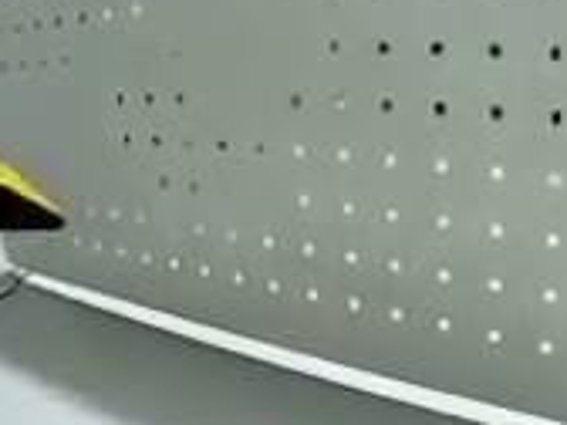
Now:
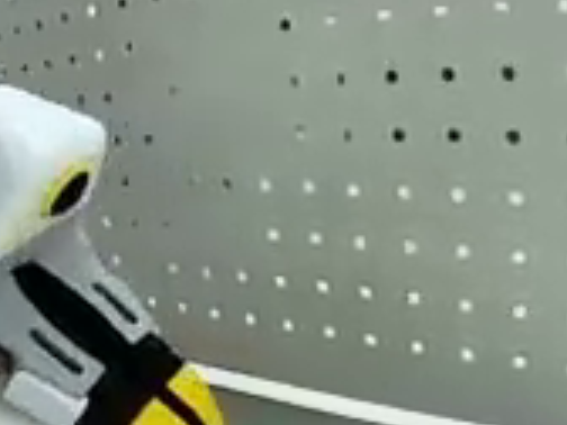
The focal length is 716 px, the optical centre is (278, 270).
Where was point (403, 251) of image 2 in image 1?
[436, 226]
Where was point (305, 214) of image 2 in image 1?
[338, 182]
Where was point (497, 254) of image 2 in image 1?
[532, 236]
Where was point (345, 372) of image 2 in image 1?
[368, 346]
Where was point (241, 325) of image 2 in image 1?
[263, 292]
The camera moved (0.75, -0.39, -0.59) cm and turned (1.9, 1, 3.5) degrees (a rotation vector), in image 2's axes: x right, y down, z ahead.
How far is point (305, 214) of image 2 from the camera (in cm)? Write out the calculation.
Same point in image 1: (338, 182)
Lens distortion: small
Without the rotation = (338, 182) rotated by (-1.9, -1, -3.5) degrees = (321, 203)
Shift in x = 321 - 305 = 16 px
Pixels from centre = 321 - 278 = 43 px
Depth = (focal length × move right - pixels from centre × move ahead) / shift = (716 × 0.75 - 43 × (-0.59)) / 16 = (537 - (-25.37)) / 16 = 562.37 / 16 = 35.1 cm
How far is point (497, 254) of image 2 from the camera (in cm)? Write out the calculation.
Same point in image 1: (532, 236)
Lens distortion: too large to triangulate
Depth ≈ 29.7 cm
